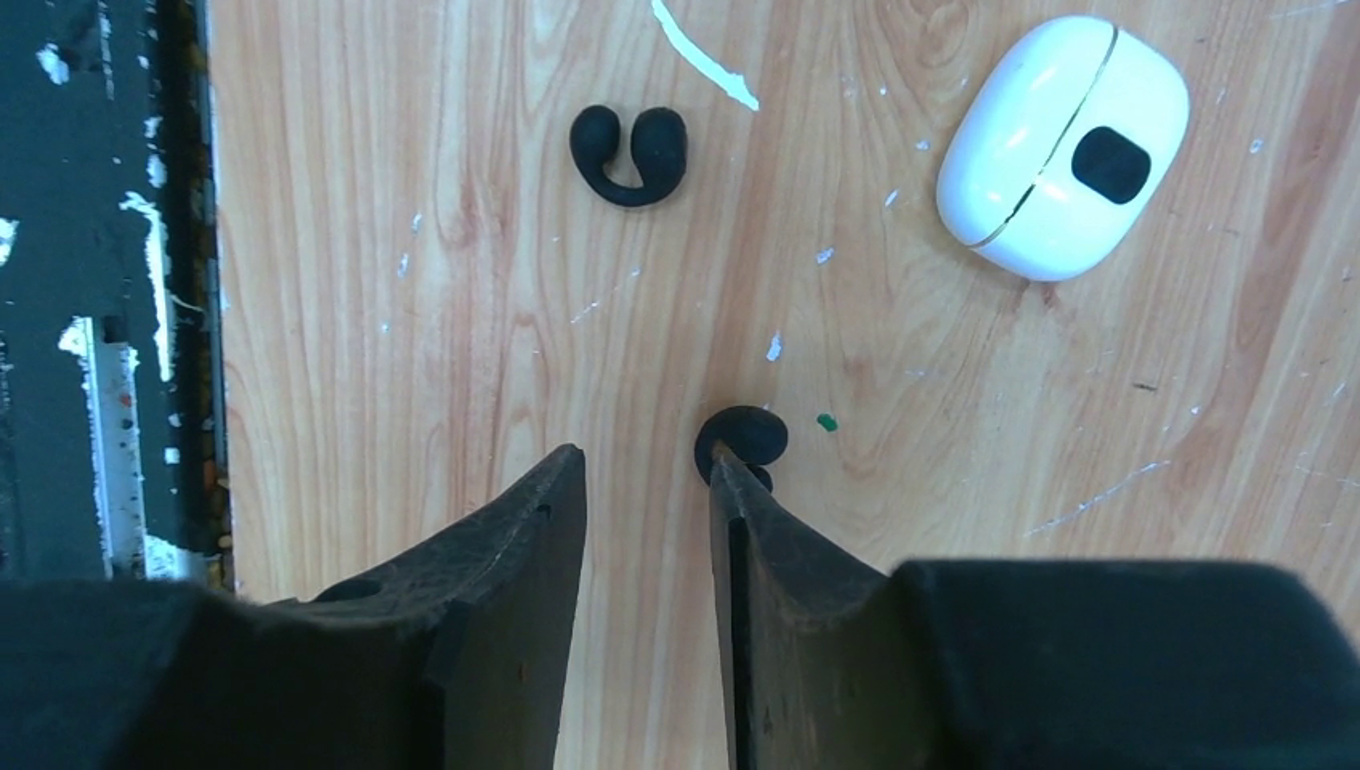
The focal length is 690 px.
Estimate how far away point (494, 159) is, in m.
0.161
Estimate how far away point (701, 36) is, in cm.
15.7
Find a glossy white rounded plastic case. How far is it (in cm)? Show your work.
Pixel: (1062, 148)
Edges: (975, 97), (1149, 200)
Span in pixels = sqrt((1149 - 975)^2 + (200 - 97)^2) = 202 px
True span: about 4.4 cm
Depth = focal length * true span / span in pixels = 690 * 4.4 / 202 = 15.0 cm
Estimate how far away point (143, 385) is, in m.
0.171
